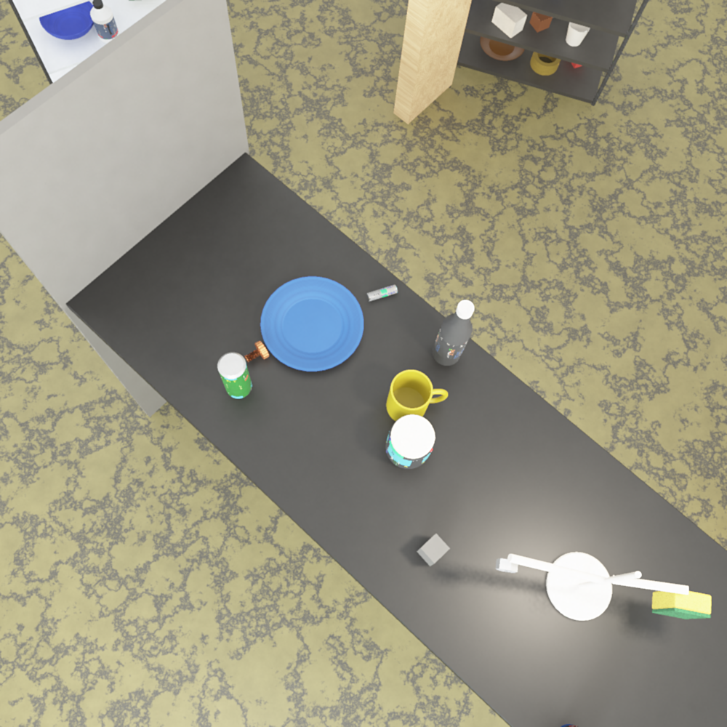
[request] Compute the depth of the block at column 433, row 549 in camera coordinates. Use a full sentence.
[reply] Seen from the camera, the block at column 433, row 549 lies at a depth of 1.38 m.
[request] the plate at column 312, row 323 or the spot at column 582, row 73 nearer to camera
Use a full sentence.
[reply] Between the spot at column 582, row 73 and the plate at column 312, row 323, the nearer to the camera turns out to be the plate at column 312, row 323.
[request] How far is the spot at column 473, row 335 from me, looking through this camera? Use a full sentence.
[reply] As far as I can tell, the spot at column 473, row 335 is 2.53 m from the camera.
[request] camera to the bottle at column 454, row 334 distance pls
Use a full sentence.
[reply] The distance from the camera to the bottle at column 454, row 334 comes out to 1.43 m.
[request] Need depth of the sponge at column 682, row 605 from the camera. Use a full sentence.
[reply] The range from the camera to the sponge at column 682, row 605 is 1.23 m.
[request] From the block at column 433, row 549, how far is the bottle at column 454, row 334? Use a full sentence.
[reply] The segment joining the block at column 433, row 549 and the bottle at column 454, row 334 has a length of 0.41 m.
[request] Estimate the camera's range to the spot at column 210, row 270. Use a full sentence.
[reply] The range from the camera to the spot at column 210, row 270 is 1.62 m.
[request] Is the spot at column 218, row 499 located more distant from the camera compared to the spot at column 548, row 451? Write 1 for yes and 0 for no.
[reply] 1
